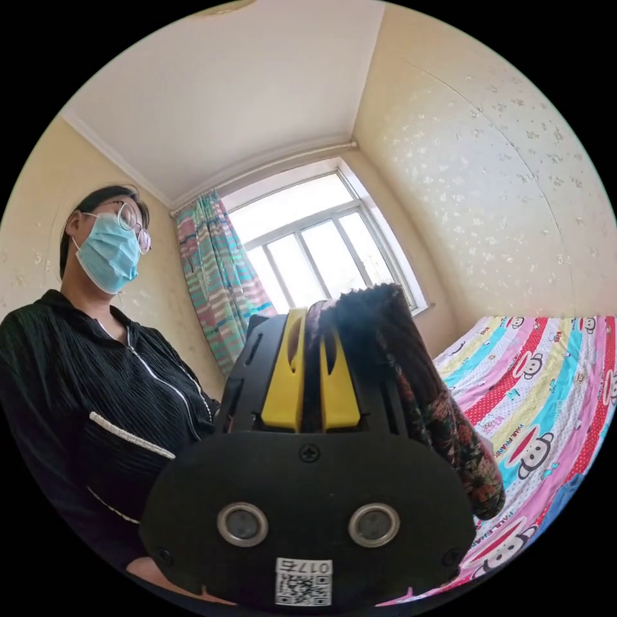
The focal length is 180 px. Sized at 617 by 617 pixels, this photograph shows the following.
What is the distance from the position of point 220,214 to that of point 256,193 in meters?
0.635

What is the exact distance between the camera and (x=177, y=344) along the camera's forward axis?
118.2 cm

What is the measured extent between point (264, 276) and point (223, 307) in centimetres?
65.4

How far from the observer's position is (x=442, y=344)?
160.3cm

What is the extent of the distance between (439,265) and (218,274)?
2218mm

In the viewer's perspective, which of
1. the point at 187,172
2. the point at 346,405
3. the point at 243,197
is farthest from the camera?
the point at 243,197

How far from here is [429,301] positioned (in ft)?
5.343

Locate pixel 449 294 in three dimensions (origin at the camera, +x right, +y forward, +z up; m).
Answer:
(1.544, 1.574, 0.203)

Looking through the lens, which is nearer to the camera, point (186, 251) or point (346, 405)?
point (346, 405)

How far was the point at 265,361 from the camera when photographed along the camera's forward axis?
7.9 centimetres

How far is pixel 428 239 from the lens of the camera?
1558 mm

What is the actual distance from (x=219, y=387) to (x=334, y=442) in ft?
5.775

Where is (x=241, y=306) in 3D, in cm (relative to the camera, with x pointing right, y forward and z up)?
(-58.7, 152.5, 5.8)

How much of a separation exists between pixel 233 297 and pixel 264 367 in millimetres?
1602

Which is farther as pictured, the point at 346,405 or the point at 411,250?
the point at 411,250

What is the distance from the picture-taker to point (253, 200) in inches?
78.95

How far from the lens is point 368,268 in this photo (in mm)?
1941

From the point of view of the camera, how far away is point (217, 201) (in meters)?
1.622

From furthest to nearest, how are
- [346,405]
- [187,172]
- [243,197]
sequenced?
[243,197] > [187,172] > [346,405]

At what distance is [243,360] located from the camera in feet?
0.261

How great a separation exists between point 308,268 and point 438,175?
1623 mm

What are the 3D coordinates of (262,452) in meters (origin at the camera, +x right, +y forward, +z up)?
(-0.013, 0.043, -0.042)

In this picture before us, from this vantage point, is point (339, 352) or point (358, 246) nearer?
point (339, 352)
